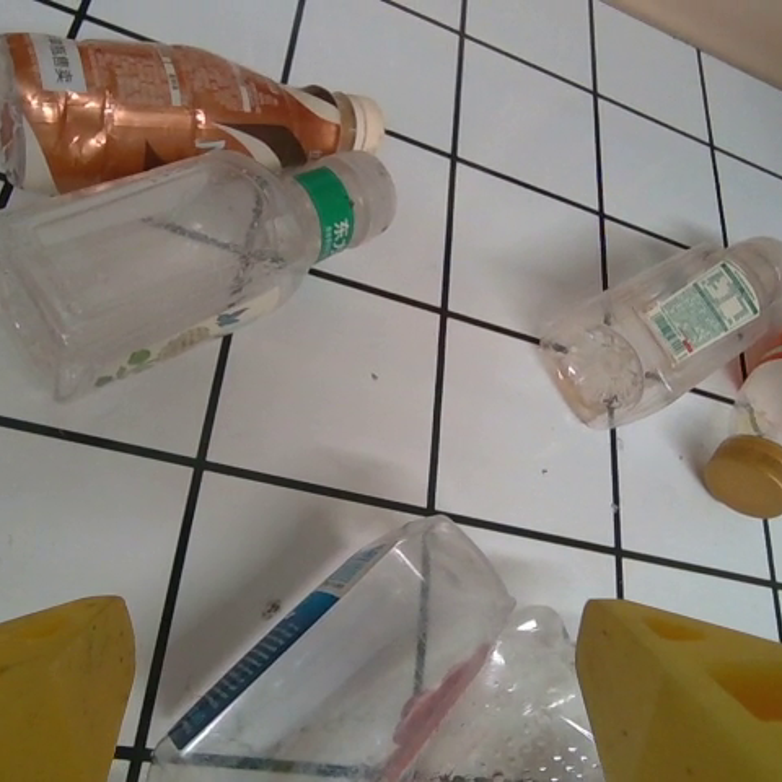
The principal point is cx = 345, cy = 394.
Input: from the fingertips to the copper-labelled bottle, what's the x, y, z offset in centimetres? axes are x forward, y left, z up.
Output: (13.7, 7.0, 13.8)
